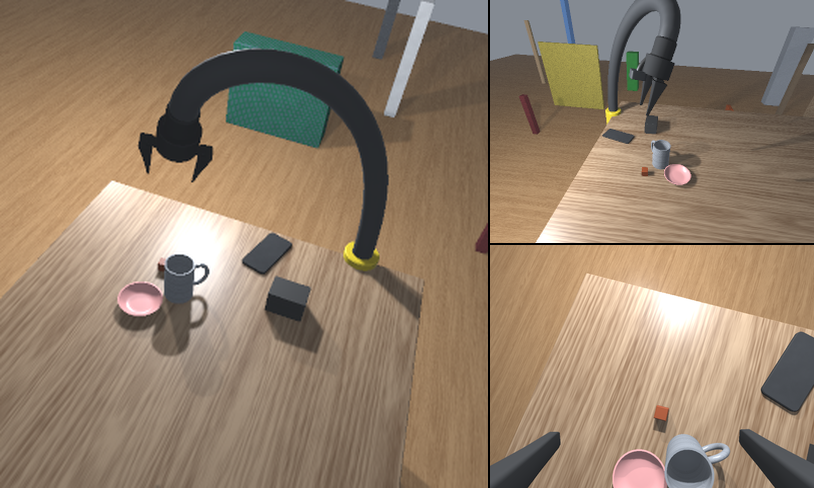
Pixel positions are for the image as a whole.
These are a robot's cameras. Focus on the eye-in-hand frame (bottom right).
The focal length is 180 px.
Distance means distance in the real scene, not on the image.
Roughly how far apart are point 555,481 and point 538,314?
1214 mm

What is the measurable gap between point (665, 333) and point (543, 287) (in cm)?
129.9

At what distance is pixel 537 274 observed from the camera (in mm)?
1287

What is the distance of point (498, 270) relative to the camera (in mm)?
1336

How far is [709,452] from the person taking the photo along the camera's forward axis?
12.67 inches

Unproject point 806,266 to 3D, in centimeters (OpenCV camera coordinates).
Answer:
(94.1, -61.1, 107.3)

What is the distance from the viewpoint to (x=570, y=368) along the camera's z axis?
0.382 meters

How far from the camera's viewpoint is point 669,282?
1156mm

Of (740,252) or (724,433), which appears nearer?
(724,433)

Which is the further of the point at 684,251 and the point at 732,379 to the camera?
the point at 684,251

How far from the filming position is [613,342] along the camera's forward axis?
0.382 meters

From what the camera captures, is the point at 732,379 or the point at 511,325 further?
the point at 511,325

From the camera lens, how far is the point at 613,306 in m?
0.398

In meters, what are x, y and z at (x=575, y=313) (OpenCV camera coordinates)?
(-0.176, -0.122, 0.405)

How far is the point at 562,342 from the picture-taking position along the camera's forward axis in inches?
15.58

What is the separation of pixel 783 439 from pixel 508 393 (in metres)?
1.428

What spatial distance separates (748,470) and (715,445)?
0.083m
